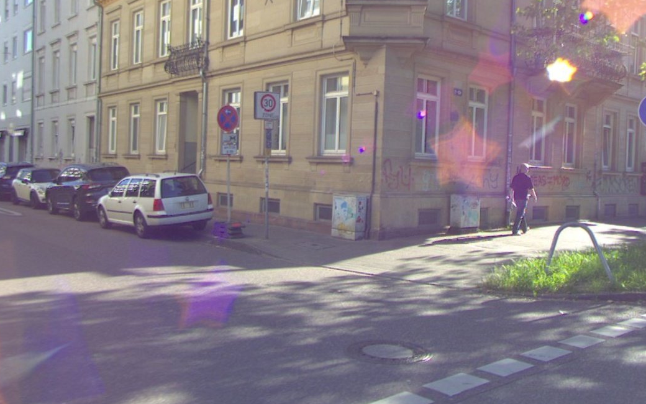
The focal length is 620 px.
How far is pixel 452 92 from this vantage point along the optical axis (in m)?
15.3

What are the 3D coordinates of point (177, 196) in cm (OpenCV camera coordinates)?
(-337, -14, 1414)

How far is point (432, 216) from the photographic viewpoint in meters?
15.1

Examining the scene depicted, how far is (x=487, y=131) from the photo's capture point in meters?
16.8

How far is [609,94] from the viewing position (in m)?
21.2

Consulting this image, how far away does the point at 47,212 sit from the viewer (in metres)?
20.2

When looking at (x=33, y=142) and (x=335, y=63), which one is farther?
(x=33, y=142)

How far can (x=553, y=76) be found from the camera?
1704 cm

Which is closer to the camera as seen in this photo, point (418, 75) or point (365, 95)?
point (365, 95)

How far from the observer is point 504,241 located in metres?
13.8

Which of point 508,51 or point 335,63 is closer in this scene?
point 335,63

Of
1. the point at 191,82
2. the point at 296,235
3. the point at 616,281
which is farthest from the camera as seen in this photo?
the point at 191,82

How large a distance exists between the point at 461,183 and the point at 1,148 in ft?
120

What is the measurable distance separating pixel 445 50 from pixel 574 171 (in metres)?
7.25

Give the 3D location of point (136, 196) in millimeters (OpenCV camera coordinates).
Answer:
(-4490, -130, 14652)

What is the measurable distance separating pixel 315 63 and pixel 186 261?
6.96 m

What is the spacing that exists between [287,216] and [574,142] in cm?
1011

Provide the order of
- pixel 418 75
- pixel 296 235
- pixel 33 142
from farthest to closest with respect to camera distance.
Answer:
pixel 33 142 > pixel 418 75 > pixel 296 235

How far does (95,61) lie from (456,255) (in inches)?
832

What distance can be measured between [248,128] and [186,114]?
4.19 m

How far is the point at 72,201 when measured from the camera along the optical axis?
1838 cm

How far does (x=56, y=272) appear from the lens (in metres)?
8.78

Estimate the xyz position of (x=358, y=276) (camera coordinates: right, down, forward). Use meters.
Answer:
(0.53, 1.10, 9.51)
